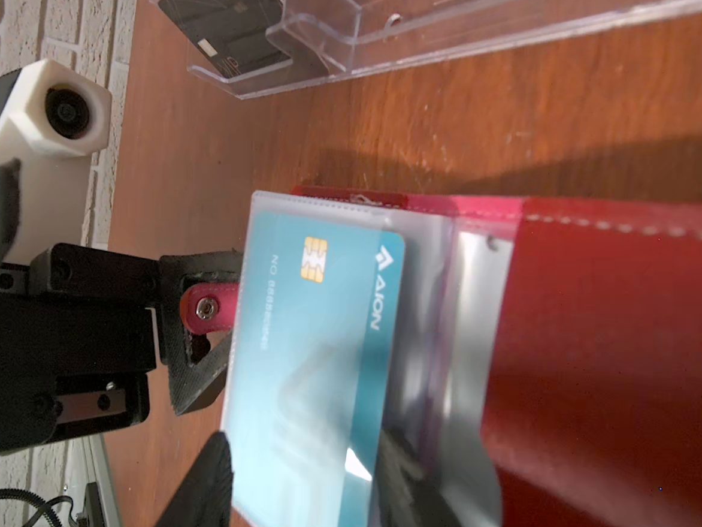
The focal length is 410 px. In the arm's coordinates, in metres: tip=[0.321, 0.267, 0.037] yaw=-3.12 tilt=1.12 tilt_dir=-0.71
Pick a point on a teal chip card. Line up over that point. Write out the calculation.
Teal chip card: pixel (312, 370)
Spot straight below the gripper: (316, 450)
Offset right in the image ≈ 0.000 m
Offset up in the image ≈ 0.017 m
Image right, in the arm's axes = (cos(yaw), sin(yaw)) = (cos(-3.12), sin(-3.12)) = (-1.000, -0.022)
Image up, in the arm's axes = (-sin(yaw), cos(yaw)) = (0.022, -1.000)
Move = offset right · image right + offset up · image up = 0.000 · (-1.000, -0.022) + 0.017 · (0.022, -1.000) = (0.000, -0.017) m
New position = tip + move = (0.321, 0.267) + (0.000, -0.017) = (0.321, 0.250) m
Length of the move = √(0.000² + (-0.017)²) = 0.017 m
Lined up before moving (within 0.02 m)? 0.017 < 0.02, so yes
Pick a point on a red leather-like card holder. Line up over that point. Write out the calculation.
Red leather-like card holder: pixel (685, 370)
Spot straight below the gripper: (316, 450)
Offset right in the image ≈ 0.065 m
Offset up in the image ≈ 0.023 m
Image right, in the arm's axes = (cos(yaw), sin(yaw)) = (cos(-3.12), sin(-3.12)) = (-1.000, -0.022)
Image up, in the arm's axes = (-sin(yaw), cos(yaw)) = (0.022, -1.000)
Move = offset right · image right + offset up · image up = 0.065 · (-1.000, -0.022) + 0.023 · (0.022, -1.000) = (-0.064, -0.024) m
New position = tip + move = (0.321, 0.267) + (-0.064, -0.024) = (0.257, 0.243) m
Length of the move = √((-0.064)² + (-0.024)²) = 0.068 m
Lined up before moving (within 0.02 m)? 0.068 ≥ 0.02, so no
